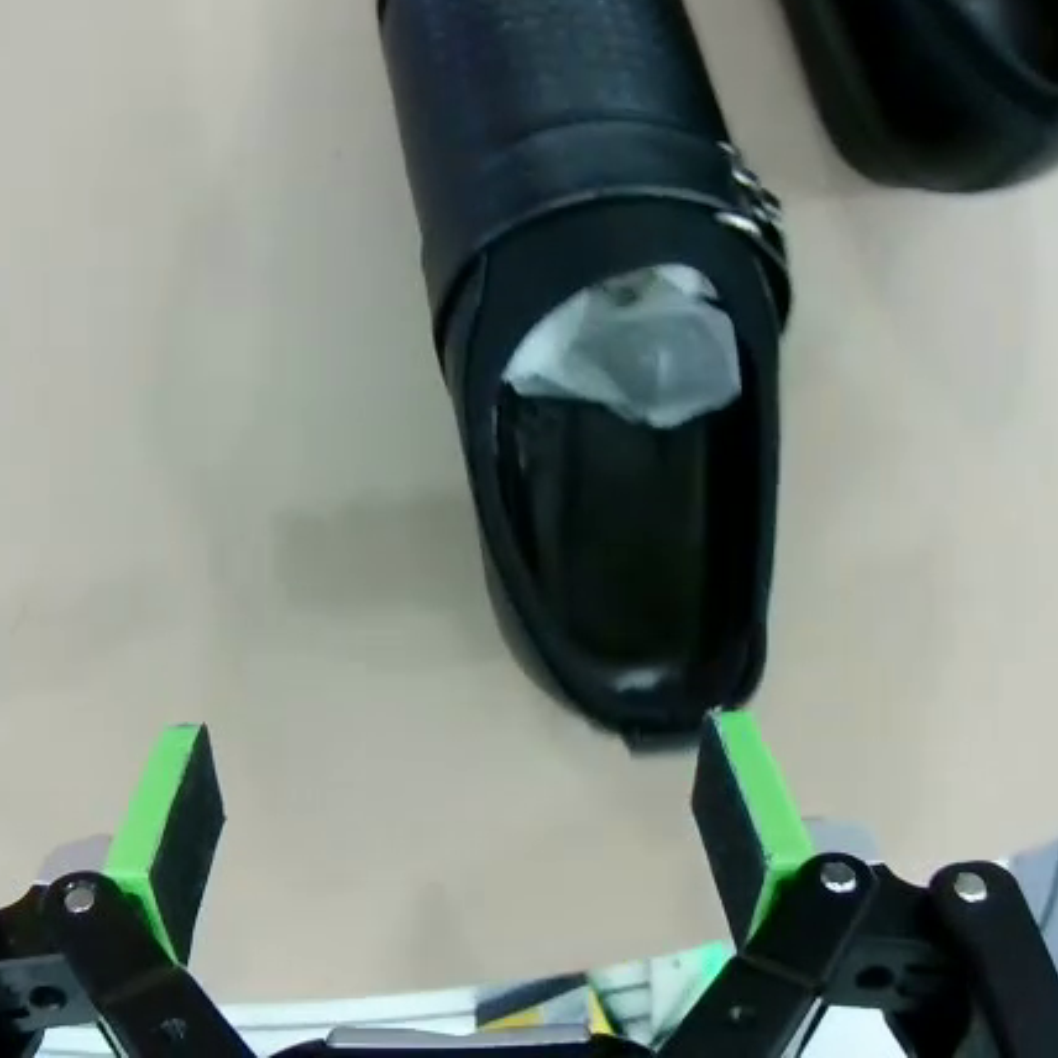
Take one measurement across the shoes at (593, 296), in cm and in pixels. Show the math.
Real size ≈ 7.7 cm
Opposite edges: (434, 324), (783, 263)
Apparent size = sqrt((783 - 434)^2 + (324 - 263)^2) = 354 px
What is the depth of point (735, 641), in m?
0.192
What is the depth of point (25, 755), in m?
0.286
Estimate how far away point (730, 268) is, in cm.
17.1
